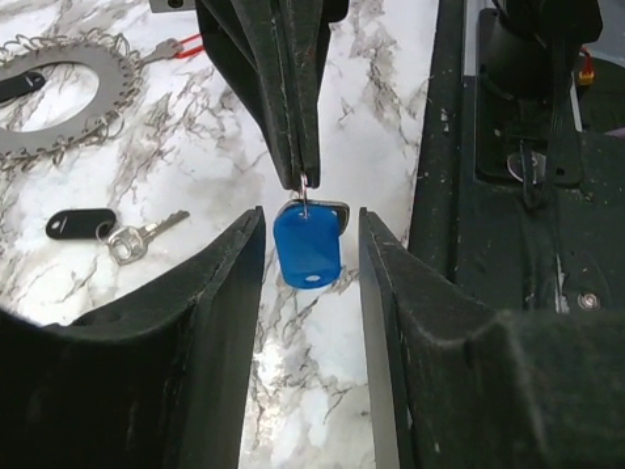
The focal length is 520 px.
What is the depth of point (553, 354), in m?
0.03
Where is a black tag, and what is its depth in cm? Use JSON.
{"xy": [74, 223], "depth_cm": 33.5}
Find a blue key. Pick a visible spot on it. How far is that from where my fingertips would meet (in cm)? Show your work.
Where the fingertips would meet: pixel (310, 225), depth ≈ 14.9 cm
Blue key: pixel (307, 233), depth ≈ 17.2 cm
Forward = object depth - fingertip depth = 17.2 - 14.9 = 2.3 cm
Right of the fingertips ≈ -0.2 cm
Down from the fingertips ≈ 0.6 cm
Straight-line distance = √(forward² + right² + down²) = √(2.3² + (-0.2)² + 0.6²) = 2.4 cm
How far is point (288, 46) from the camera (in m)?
0.15
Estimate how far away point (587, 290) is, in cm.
29.4
